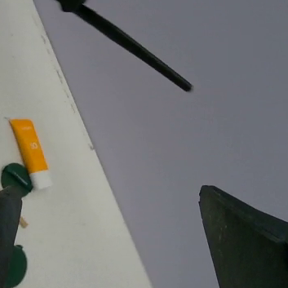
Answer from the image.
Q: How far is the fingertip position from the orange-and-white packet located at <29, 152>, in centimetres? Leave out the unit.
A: 36.5
